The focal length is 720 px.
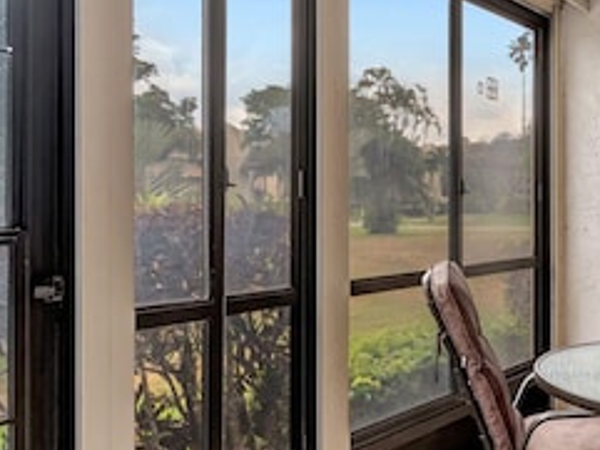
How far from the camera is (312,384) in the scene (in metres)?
2.47

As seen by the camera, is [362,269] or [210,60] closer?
[210,60]

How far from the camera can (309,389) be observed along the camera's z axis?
2.47 m

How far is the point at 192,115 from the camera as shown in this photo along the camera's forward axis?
87.0 inches

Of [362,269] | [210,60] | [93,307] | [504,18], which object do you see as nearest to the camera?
[93,307]

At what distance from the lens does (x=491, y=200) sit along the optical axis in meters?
3.49

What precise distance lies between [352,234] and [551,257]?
1.52m

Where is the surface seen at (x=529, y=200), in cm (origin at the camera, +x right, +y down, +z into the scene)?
(124, -14, 372)

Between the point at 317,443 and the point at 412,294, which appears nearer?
the point at 317,443

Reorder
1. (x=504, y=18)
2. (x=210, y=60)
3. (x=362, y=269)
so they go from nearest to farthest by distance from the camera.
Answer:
(x=210, y=60) → (x=362, y=269) → (x=504, y=18)

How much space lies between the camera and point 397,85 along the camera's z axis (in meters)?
2.99

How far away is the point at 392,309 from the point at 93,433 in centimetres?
138

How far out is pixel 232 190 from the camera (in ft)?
7.55

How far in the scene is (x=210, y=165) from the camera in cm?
222

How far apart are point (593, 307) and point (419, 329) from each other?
1.18m

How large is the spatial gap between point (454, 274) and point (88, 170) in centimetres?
100

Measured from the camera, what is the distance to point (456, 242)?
10.7 feet

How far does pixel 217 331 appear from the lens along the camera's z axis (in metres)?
2.22

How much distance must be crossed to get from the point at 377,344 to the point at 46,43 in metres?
1.63

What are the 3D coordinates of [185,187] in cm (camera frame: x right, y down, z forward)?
(-30, -11, 219)

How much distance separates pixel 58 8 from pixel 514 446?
1.62 meters

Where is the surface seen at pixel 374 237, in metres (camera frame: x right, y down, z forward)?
(0.31, 0.05, 2.88)
